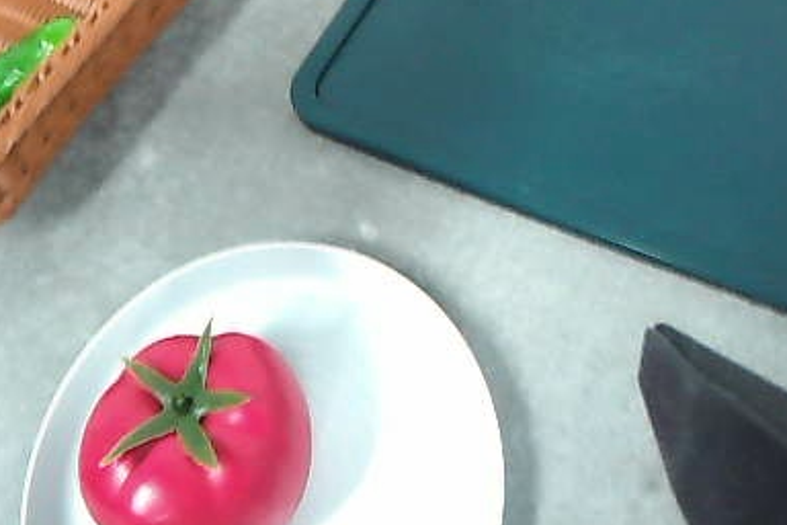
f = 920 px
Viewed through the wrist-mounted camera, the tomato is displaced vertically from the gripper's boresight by 13.6 centimetres down.
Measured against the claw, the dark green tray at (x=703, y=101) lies right.
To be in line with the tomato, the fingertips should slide 3.5 centimetres left.
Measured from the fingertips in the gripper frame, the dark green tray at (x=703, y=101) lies 16.4 centimetres right, 5.2 centimetres down and 25.2 centimetres forward.
